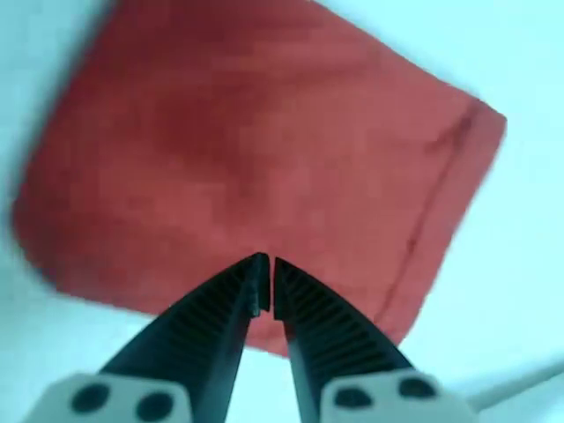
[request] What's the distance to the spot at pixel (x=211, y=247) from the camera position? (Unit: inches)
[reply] 7 inches
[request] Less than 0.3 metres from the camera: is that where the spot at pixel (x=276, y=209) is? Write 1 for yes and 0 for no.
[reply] 1
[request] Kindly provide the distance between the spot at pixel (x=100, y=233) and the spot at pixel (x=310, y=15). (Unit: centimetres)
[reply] 13 centimetres
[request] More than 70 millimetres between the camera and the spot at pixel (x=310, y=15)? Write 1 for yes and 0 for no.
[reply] 1
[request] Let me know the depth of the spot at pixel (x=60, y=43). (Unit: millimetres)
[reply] 164 millimetres
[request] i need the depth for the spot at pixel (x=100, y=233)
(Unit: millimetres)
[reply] 182 millimetres
